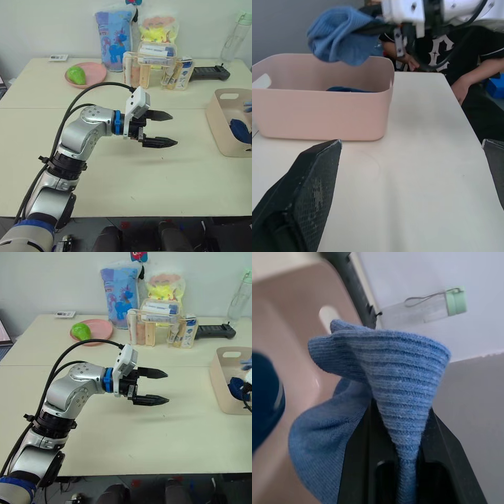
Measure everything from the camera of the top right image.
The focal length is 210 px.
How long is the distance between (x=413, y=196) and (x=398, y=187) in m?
0.024

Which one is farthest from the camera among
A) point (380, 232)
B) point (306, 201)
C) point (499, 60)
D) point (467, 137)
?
point (499, 60)

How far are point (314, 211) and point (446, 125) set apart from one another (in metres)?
0.356

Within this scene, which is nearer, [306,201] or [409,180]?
[306,201]

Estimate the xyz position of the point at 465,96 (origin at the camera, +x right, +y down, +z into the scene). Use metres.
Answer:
(0.372, -0.126, 0.850)

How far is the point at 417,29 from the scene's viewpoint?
23.8 cm

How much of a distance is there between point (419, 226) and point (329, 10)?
286 mm

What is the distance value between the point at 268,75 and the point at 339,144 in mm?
375

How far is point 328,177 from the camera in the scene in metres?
0.084

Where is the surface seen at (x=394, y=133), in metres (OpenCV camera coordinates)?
(0.031, 0.014, 0.368)

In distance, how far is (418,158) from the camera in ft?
1.039

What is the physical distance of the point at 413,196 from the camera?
26.2cm

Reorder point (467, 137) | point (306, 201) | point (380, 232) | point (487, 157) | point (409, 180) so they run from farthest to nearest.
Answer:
point (467, 137)
point (409, 180)
point (380, 232)
point (487, 157)
point (306, 201)

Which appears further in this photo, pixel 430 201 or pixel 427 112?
pixel 427 112

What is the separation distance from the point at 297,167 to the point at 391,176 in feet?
0.756

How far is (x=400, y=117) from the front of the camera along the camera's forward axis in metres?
0.409

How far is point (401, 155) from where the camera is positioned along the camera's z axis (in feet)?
1.059

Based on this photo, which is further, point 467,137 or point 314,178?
point 467,137

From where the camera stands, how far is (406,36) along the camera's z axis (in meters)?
0.242

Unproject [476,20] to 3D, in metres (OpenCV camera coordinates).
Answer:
(0.122, -0.131, 0.245)

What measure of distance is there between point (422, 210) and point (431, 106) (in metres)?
0.257

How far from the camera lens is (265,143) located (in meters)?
0.350

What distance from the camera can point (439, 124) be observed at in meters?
0.392
